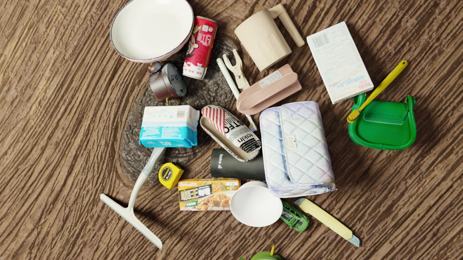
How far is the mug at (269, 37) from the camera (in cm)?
71.4
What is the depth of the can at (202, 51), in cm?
75.1
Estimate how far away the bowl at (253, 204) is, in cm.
76.4
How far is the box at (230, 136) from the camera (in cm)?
75.4
